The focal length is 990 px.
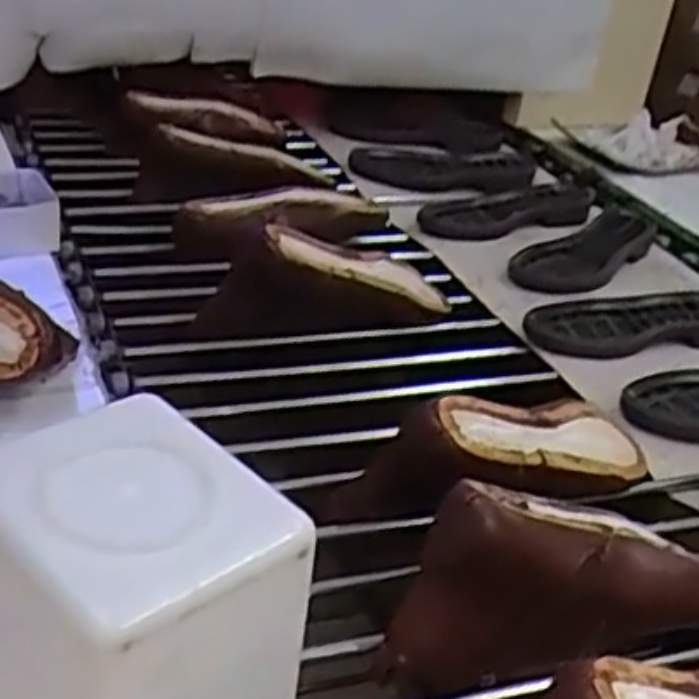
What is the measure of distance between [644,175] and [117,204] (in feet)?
2.83

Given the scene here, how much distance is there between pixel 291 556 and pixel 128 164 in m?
1.06

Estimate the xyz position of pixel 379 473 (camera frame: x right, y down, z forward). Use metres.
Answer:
(0.024, 0.100, 0.798)

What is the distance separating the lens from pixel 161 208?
50.60 inches

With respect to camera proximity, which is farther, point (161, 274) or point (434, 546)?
point (161, 274)

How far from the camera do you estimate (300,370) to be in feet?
3.29

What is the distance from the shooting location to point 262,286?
100.9cm

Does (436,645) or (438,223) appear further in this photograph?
(438,223)

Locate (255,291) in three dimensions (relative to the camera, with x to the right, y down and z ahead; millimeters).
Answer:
(-97, -59, 1009)

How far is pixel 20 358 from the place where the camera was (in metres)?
0.74

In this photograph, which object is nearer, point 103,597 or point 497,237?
point 103,597

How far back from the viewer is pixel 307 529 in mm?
481

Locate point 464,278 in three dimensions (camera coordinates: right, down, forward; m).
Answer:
(0.148, -0.092, 1.286)

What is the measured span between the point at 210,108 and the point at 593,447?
1019 millimetres

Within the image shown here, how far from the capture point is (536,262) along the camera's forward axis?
51.02 inches

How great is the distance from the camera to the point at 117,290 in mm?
1106

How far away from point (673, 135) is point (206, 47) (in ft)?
2.65

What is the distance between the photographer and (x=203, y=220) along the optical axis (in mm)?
1186

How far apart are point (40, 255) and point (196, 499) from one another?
0.66 m

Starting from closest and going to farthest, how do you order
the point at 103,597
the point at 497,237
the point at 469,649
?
the point at 103,597
the point at 469,649
the point at 497,237

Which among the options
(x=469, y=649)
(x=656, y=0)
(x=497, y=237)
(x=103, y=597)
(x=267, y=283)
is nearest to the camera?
(x=103, y=597)

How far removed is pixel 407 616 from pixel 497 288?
2.213 ft

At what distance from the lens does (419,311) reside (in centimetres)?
109.8
